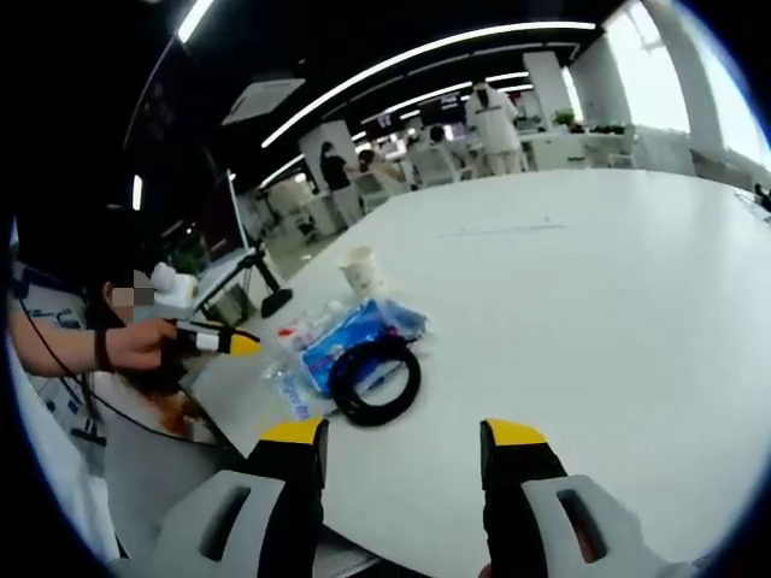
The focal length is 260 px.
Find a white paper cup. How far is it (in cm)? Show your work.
Position in the image: (359, 267)
Edge pixels: (347, 280), (379, 266)
Size in pixels = sqrt((379 - 347)^2 + (280 - 266)^2) = 35 px
Actual size ≈ 5.8 cm
Depth = focal length * actual size / size in pixels = 260 * 5.8 / 35 = 43.1 cm
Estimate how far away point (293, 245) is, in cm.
457.4
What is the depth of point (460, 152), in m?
2.511
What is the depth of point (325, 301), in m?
0.518
